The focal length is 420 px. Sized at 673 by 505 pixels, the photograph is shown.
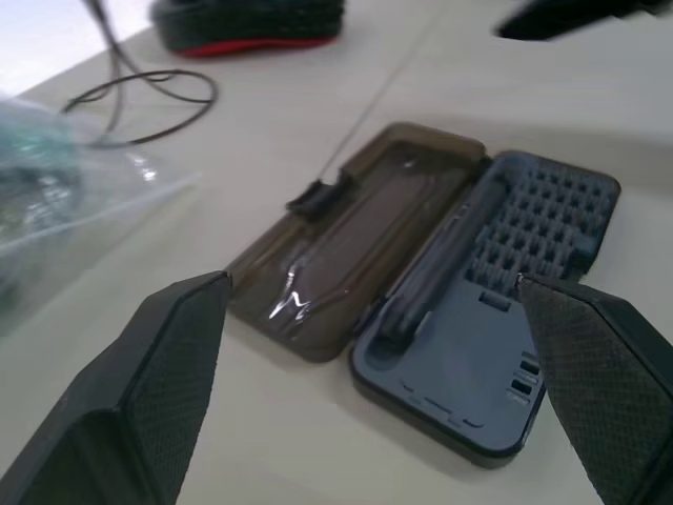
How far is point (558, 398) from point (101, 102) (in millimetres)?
495

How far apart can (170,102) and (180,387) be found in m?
0.417

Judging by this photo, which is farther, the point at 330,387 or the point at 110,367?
the point at 330,387

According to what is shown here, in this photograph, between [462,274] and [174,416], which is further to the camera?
[462,274]

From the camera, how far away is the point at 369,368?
7.61 inches

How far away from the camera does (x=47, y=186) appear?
282 mm

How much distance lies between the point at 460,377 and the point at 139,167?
0.298 m

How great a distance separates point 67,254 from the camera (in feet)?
0.911

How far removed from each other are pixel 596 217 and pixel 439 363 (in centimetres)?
13.6

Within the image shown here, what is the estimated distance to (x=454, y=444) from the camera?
0.173 metres

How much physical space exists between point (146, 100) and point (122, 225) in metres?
0.195

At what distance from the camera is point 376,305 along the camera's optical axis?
0.718 ft

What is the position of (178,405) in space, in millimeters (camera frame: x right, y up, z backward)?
(-27, -26, -70)

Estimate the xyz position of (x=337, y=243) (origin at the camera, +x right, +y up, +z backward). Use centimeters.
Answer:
(0.0, 0.6, -25.9)

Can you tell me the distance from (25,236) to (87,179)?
6.1 cm

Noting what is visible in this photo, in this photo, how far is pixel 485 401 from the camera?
17.6 cm

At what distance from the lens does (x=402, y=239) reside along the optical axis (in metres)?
0.254

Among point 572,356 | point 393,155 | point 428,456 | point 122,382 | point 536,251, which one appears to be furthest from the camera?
point 393,155

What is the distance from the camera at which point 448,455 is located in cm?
17.5

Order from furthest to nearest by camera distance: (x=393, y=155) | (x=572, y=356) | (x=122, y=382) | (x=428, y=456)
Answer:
(x=393, y=155) > (x=428, y=456) > (x=572, y=356) > (x=122, y=382)

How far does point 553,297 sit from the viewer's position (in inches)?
3.41

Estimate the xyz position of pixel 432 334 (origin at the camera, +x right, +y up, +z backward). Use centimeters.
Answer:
(4.7, -4.0, -20.4)

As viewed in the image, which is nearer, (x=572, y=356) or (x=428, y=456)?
(x=572, y=356)
